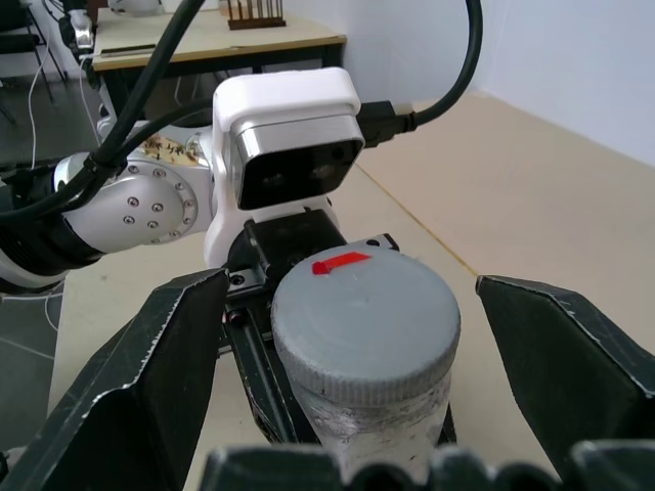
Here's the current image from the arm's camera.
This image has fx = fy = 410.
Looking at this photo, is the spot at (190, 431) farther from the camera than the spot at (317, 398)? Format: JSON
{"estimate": false}
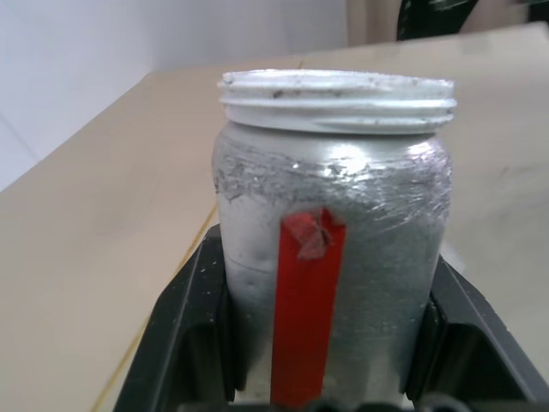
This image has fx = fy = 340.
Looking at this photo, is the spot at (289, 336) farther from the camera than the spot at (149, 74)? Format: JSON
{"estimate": false}
